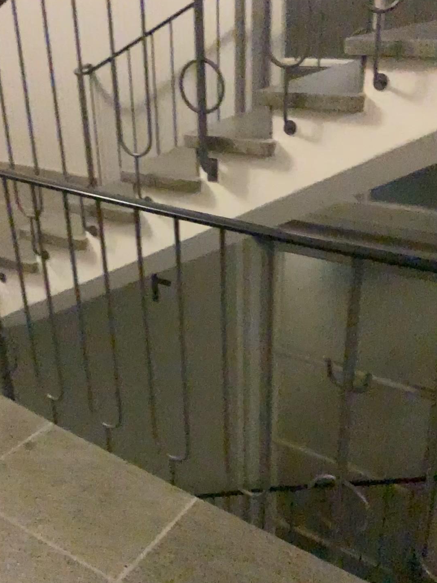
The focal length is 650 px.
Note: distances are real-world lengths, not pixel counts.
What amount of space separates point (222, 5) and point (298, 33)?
0.57 meters

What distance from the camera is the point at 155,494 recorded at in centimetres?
201

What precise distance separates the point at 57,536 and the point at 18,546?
0.11m

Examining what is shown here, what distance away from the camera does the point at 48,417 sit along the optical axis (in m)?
2.37

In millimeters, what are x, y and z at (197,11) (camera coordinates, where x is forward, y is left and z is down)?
(2830, 88, -1207)

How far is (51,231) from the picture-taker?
2.80 metres

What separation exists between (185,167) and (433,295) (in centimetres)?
230

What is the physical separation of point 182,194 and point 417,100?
0.92m

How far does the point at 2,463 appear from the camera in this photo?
215cm

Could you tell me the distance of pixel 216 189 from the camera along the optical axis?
2382 mm

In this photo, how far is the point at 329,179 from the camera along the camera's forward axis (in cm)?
223

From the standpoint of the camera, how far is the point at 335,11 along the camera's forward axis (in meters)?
3.61

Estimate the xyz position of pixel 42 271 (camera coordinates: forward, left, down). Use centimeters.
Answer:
(237, 64, -7)

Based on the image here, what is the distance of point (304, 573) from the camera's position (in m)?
1.73

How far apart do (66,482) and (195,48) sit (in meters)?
1.59

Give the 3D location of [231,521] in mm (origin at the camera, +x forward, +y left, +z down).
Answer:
(1904, -39, 675)

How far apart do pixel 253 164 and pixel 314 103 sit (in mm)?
316

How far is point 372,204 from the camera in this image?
4.21 meters
